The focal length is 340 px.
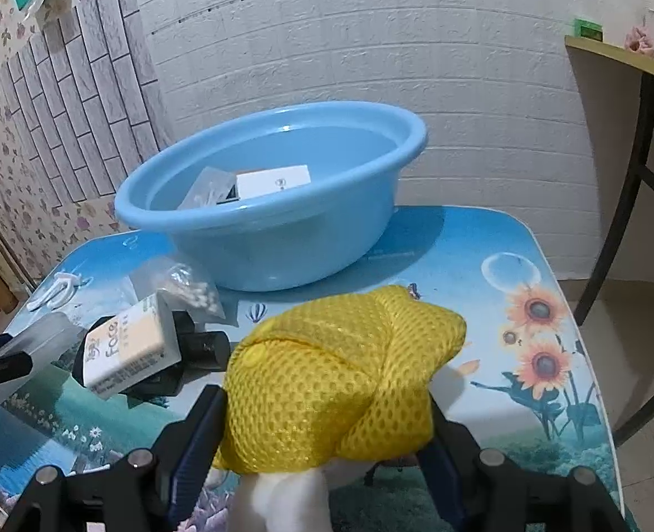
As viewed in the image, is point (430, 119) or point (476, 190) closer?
point (430, 119)

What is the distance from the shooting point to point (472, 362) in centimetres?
18.1

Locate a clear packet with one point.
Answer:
(209,189)

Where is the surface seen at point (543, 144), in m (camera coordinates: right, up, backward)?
(0.481, 0.283, -0.617)

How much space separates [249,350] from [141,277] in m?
0.170

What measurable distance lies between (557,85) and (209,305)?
0.764m

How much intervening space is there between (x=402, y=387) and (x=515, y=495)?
0.045 metres

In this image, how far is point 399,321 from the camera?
0.115 meters

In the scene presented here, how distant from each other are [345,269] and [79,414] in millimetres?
233

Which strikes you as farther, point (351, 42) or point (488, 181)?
point (488, 181)

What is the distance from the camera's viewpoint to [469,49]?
0.532 m

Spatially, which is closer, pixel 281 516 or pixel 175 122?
pixel 281 516

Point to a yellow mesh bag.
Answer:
(337, 381)

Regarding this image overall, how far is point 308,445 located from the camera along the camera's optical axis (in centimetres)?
8.9

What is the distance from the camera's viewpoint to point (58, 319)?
0.757 ft

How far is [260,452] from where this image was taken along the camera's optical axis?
0.296 feet

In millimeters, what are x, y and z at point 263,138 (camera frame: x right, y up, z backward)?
(-70, 145, -362)

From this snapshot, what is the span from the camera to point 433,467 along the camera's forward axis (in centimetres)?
8.1

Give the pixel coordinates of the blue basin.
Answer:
[276, 203]

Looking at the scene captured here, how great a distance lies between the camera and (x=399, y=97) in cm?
63.0
